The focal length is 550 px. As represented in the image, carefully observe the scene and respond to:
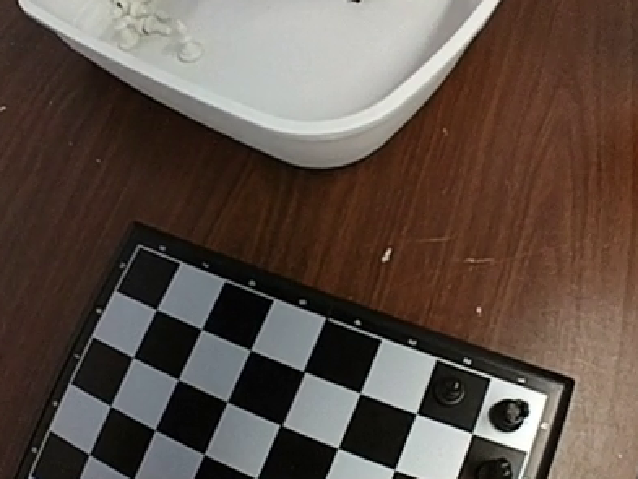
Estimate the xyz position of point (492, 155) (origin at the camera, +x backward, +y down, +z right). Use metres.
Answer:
(-0.349, -0.057, 0.115)

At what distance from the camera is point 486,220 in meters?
0.330

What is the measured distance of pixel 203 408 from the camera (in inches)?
11.12

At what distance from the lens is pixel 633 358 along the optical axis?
28.3 centimetres

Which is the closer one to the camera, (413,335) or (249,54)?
(413,335)

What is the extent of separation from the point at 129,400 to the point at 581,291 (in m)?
0.274

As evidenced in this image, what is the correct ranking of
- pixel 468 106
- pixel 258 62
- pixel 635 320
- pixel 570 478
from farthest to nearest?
pixel 258 62
pixel 468 106
pixel 635 320
pixel 570 478

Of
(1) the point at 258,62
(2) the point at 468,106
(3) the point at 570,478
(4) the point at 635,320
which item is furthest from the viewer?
(1) the point at 258,62

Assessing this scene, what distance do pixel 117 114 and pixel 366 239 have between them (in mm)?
219

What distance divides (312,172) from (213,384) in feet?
0.491

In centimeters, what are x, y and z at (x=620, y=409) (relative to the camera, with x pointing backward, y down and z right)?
(-27.1, 9.8, 17.3)

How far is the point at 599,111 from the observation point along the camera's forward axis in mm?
357

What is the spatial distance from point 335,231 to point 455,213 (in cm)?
7.6

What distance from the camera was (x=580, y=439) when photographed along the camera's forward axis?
0.878 ft

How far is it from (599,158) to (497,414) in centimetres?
19.6

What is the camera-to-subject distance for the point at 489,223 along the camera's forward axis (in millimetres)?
328

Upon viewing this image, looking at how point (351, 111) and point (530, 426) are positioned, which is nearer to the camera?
point (530, 426)

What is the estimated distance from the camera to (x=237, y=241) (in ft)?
1.117

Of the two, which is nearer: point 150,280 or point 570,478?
point 570,478

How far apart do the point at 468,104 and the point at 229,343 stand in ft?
0.751

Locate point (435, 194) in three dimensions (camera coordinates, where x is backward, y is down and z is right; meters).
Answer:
(-0.341, -0.029, 0.074)

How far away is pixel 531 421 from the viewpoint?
261 millimetres

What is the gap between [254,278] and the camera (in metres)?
0.312
